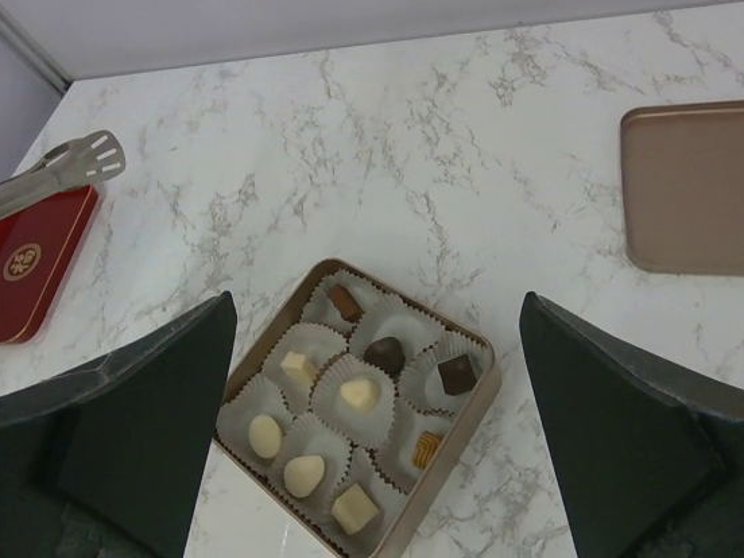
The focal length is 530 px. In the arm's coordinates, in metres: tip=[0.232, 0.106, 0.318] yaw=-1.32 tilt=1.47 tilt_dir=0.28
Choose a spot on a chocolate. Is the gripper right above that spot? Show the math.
Chocolate: at (457, 375)
Spot straight below the gripper: (495, 484)
Gap right in the picture ≈ -0.019 m
Gap up in the picture ≈ 0.080 m
Picture right, in the arm's axes = (cos(yaw), sin(yaw)) = (cos(-1.32), sin(-1.32)) = (0.248, -0.969)
Picture up, in the arm's axes = (-sin(yaw), cos(yaw)) = (0.969, 0.248)
Move = gap right * picture right + gap up * picture up = -0.019 * (0.248, -0.969) + 0.080 * (0.969, 0.248) = (0.073, 0.038) m
Target = tip + move = (0.232, 0.106) + (0.073, 0.038) = (0.305, 0.144) m
Length of the move = sqrt(0.073^2 + 0.038^2) = 0.082 m
Lined up (within 0.02 m)? 0.082 >= 0.02, so no
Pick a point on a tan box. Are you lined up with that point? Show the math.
Tan box: at (398, 537)
Spot straight below the gripper: (495, 484)
Gap right in the picture ≈ -0.066 m
Gap up in the picture ≈ -0.036 m
Picture right, in the arm's axes = (cos(yaw), sin(yaw)) = (cos(-1.32), sin(-1.32)) = (0.248, -0.969)
Picture up, in the arm's axes = (-sin(yaw), cos(yaw)) = (0.969, 0.248)
Move = gap right * picture right + gap up * picture up = -0.066 * (0.248, -0.969) + (-0.036) * (0.969, 0.248) = (-0.051, 0.055) m
Target = tip + move = (0.232, 0.106) + (-0.051, 0.055) = (0.181, 0.161) m
Length of the move = sqrt((-0.051)^2 + 0.055^2) = 0.075 m
Lined up (within 0.02 m)? 0.075 >= 0.02, so no
